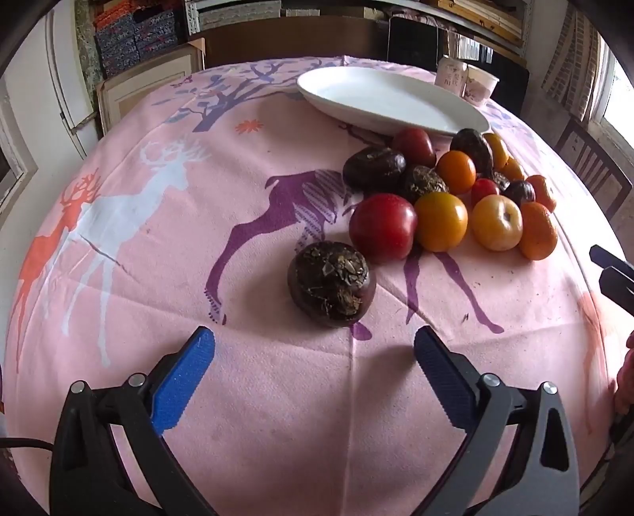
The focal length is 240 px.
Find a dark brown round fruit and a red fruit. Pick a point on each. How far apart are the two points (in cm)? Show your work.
Dark brown round fruit: pixel (331, 280), depth ≈ 10.6 cm
Red fruit: pixel (384, 222), depth ≈ 11.7 cm
Offset in the image plane ≈ 3.9 cm
Depth offset = 11.7 − 10.6 = 1.1 cm
Straight-line distance = √(offset in the image plane² + depth offset²) = √(3.9² + 1.1²) = 4.1 cm
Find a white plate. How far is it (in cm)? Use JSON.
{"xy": [379, 101], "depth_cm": 27.6}
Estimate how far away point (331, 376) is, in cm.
10.5
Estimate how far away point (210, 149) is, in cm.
21.1
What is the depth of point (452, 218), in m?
0.123
